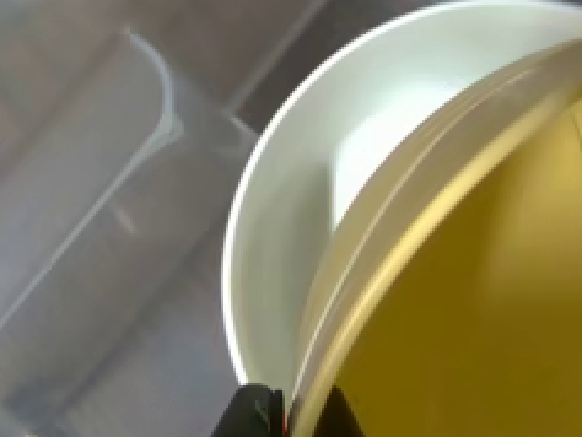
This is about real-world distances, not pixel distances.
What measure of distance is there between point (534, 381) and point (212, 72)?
0.438 feet

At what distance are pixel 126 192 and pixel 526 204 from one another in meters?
0.132

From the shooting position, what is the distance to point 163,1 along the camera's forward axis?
0.236m

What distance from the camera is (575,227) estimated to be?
5.45 inches

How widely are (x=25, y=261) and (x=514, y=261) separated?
148 millimetres

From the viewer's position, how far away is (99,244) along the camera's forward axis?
0.232 m

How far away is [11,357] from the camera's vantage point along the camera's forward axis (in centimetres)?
22.9

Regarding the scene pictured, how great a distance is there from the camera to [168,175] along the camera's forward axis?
9.18 inches

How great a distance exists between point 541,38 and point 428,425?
0.322ft

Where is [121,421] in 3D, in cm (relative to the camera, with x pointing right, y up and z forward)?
(-4.8, -5.6, 22.7)

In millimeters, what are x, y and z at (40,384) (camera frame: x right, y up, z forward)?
(-71, -47, 229)

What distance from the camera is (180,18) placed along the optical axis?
23.6 cm

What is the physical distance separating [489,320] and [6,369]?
148 mm

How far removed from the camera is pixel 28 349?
22.9 cm

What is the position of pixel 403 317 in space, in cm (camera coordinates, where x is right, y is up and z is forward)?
(1.8, -1.6, 13.2)

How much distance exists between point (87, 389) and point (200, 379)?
32mm

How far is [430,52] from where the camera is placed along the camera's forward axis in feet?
0.615

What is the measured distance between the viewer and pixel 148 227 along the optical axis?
232 mm
